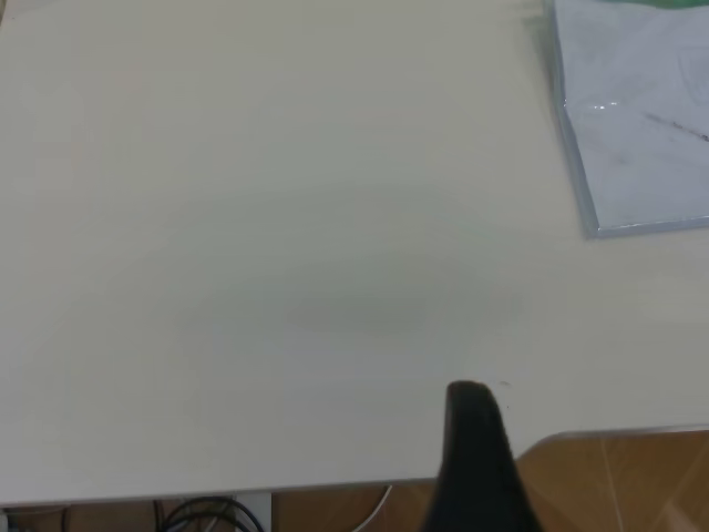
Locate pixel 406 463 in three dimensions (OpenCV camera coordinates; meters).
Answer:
(0.029, 0.126, 0.452)

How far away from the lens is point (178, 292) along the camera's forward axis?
0.509 m

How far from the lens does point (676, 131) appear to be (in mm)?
557

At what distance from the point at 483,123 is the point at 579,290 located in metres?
0.165

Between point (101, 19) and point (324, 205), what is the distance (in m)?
0.286

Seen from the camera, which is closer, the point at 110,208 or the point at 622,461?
the point at 110,208

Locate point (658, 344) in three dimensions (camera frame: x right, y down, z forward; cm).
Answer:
(21.0, 5.0, 48.4)

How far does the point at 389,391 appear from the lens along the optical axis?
0.473m

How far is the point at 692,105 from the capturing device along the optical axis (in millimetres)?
567

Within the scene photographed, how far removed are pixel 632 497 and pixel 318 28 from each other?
1.006m

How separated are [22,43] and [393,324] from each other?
0.427m

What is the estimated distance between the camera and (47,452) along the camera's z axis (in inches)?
18.10

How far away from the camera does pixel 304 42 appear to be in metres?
0.610

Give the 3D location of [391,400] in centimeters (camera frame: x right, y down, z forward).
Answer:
(2.0, 8.8, 47.0)

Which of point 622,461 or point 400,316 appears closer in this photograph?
point 400,316

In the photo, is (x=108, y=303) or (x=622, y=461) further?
(x=622, y=461)

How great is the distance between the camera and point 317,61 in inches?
23.69

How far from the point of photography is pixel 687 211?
1.733ft

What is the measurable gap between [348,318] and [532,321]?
0.134 meters

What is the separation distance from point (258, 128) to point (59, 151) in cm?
16.4

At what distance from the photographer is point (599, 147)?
555 millimetres
